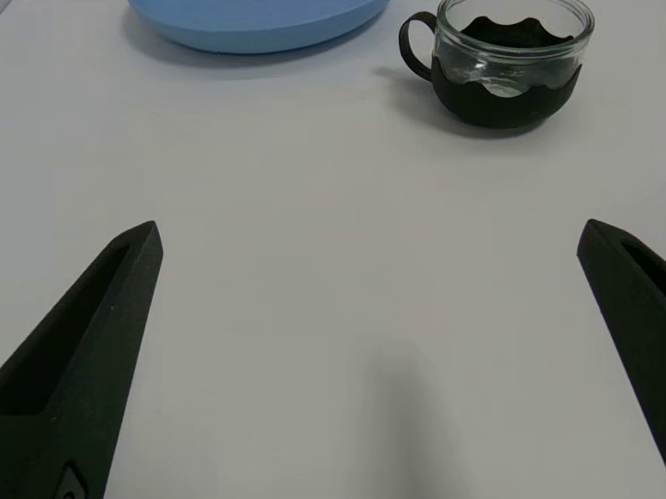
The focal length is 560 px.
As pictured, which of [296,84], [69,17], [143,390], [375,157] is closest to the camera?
[143,390]

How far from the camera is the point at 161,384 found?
204 mm

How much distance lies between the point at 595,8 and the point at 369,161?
231 millimetres

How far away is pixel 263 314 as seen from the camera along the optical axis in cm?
22.4

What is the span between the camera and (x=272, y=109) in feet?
1.08

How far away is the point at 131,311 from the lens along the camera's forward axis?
0.10 metres

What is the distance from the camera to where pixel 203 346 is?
215 millimetres

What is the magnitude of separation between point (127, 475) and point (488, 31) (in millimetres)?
273

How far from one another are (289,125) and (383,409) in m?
0.18

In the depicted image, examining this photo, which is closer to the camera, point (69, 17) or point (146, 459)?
point (146, 459)

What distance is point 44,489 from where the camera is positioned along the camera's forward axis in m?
0.07

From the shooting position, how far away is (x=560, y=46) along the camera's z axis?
0.841 feet

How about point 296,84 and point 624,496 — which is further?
point 296,84

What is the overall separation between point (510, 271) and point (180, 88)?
9.34 inches

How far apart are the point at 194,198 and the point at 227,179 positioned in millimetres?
20

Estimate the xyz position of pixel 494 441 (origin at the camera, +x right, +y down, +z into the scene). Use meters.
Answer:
(0.053, 0.063, 0.180)

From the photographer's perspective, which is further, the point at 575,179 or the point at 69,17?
the point at 69,17

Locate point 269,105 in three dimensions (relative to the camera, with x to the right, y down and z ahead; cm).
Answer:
(-3.8, -8.5, 33.1)

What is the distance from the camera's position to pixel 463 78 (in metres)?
0.28

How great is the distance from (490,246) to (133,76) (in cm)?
26.2

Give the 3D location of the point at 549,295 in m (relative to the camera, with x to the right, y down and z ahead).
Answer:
(0.086, 0.019, 0.220)

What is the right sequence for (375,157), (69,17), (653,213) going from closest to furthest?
(653,213) → (375,157) → (69,17)

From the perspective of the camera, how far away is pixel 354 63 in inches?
14.15
